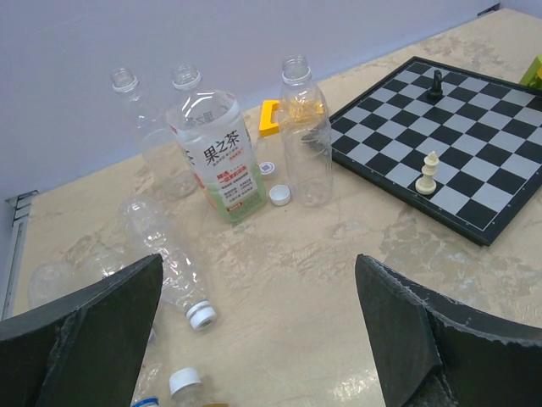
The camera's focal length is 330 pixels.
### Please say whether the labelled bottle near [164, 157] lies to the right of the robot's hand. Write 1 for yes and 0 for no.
0

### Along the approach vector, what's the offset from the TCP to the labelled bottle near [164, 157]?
About 12.2in

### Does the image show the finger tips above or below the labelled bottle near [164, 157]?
Below

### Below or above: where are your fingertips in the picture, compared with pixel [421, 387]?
Above

